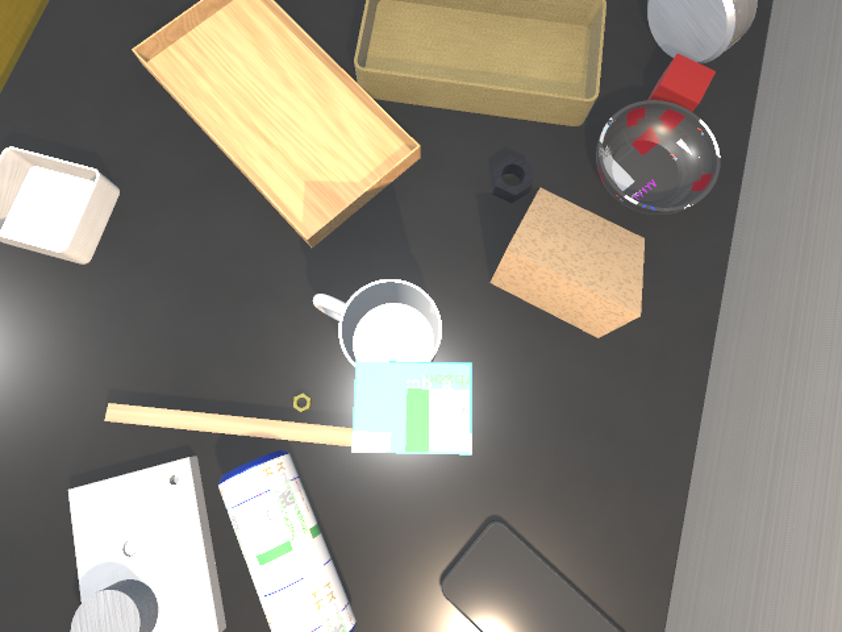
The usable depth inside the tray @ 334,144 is 1.9 centimeters.
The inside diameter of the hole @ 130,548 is 1.1 centimeters.
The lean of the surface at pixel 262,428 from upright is 90 deg.
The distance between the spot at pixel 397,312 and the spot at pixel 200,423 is 17.4 centimeters.
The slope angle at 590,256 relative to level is 40 deg.
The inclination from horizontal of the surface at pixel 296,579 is 16 deg.
